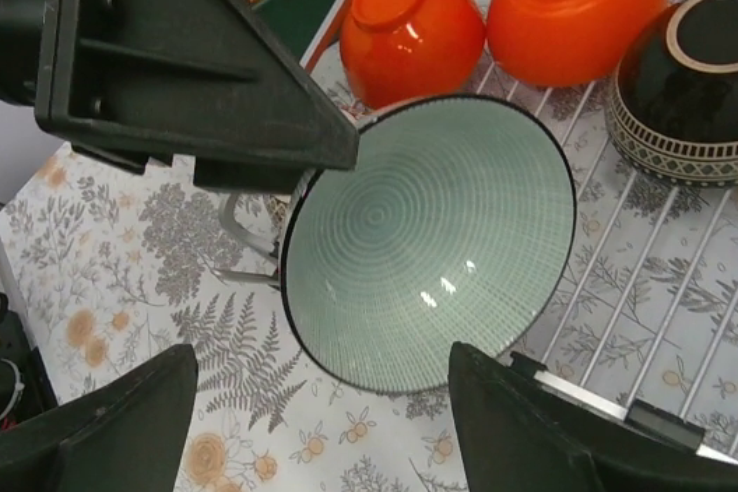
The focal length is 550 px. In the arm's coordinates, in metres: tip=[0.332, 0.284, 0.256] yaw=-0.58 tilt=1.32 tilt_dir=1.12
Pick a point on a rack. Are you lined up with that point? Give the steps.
Rack: at (661, 294)
Spot straight below the gripper: (489, 456)
Offset right in the image ≈ 0.113 m
Offset up in the image ≈ 0.088 m
Image right, in the arm's axes = (cos(yaw), sin(yaw)) = (cos(-0.58), sin(-0.58)) = (0.836, -0.548)
Image up, in the arm's axes = (-sin(yaw), cos(yaw)) = (0.548, 0.836)
Move = offset right × image right + offset up × image up = 0.113 × (0.836, -0.548) + 0.088 × (0.548, 0.836) = (0.143, 0.012) m
Goal = tip + move = (0.332, 0.284) + (0.143, 0.012) = (0.475, 0.296) m
Distance to move = √(0.143² + 0.012²) = 0.144 m
Lined up (within 0.02 m)? 0.144 ≥ 0.02, so no
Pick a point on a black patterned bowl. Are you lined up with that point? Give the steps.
Black patterned bowl: at (703, 84)
Spot straight below the gripper: (489, 456)
Offset right in the image ≈ 0.140 m
Offset up in the image ≈ 0.154 m
Image right, in the arm's axes = (cos(yaw), sin(yaw)) = (cos(-0.58), sin(-0.58)) = (0.836, -0.548)
Image up, in the arm's axes = (-sin(yaw), cos(yaw)) = (0.548, 0.836)
Move = offset right × image right + offset up × image up = 0.140 × (0.836, -0.548) + 0.154 × (0.548, 0.836) = (0.201, 0.052) m
Goal = tip + move = (0.332, 0.284) + (0.201, 0.052) = (0.533, 0.336) m
Distance to move = √(0.201² + 0.052²) = 0.208 m
Lined up (within 0.02 m)? 0.208 ≥ 0.02, so no
